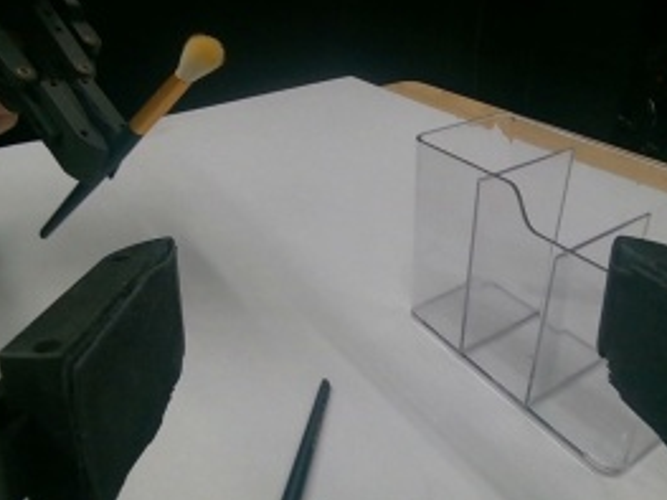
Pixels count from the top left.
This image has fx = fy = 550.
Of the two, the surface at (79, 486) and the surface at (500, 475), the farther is the surface at (500, 475).
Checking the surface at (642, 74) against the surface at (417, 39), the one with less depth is the surface at (417, 39).
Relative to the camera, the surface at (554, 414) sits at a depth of two hundred twenty-eight millimetres.
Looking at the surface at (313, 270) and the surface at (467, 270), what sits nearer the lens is the surface at (467, 270).
